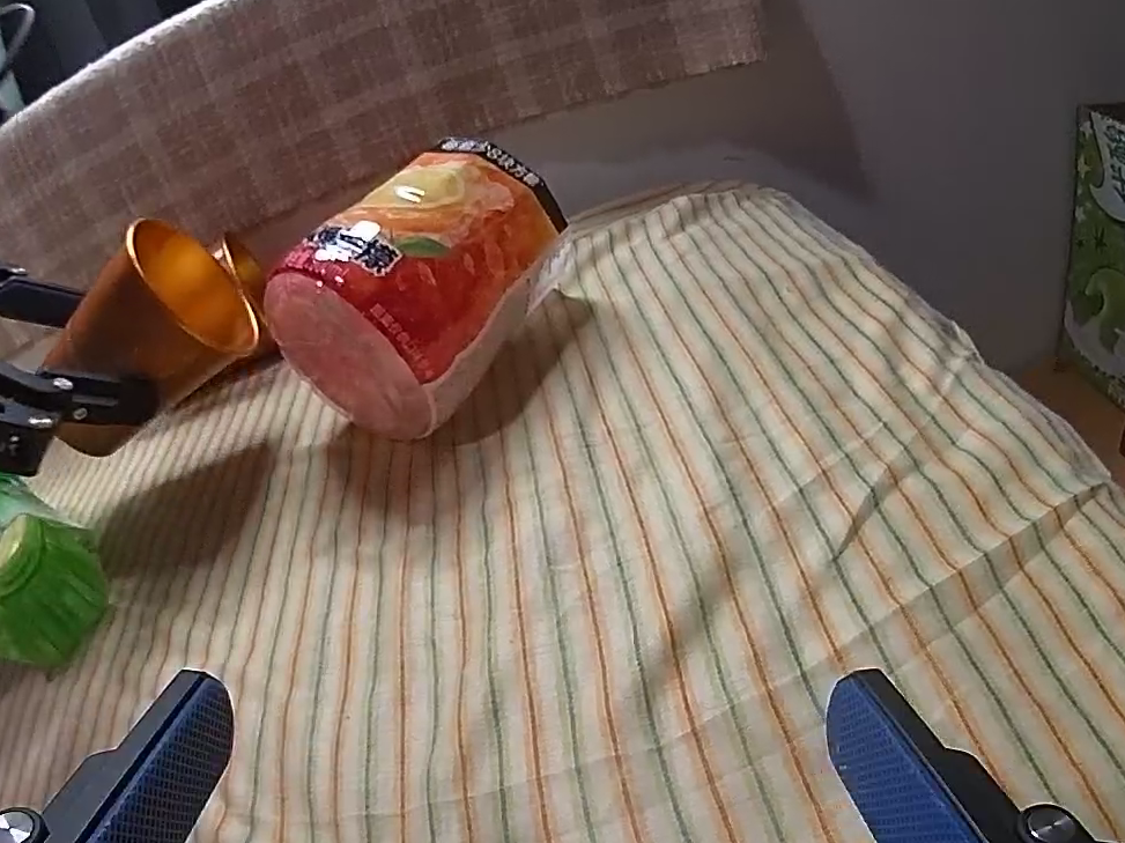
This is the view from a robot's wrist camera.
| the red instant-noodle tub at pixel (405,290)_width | 7.3 cm |
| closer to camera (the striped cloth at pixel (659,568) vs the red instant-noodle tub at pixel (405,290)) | the striped cloth |
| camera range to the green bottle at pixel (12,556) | 20.3 cm |
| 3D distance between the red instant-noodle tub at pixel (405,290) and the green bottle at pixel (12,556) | 17.0 cm |
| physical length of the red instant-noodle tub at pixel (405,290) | 11.7 cm |
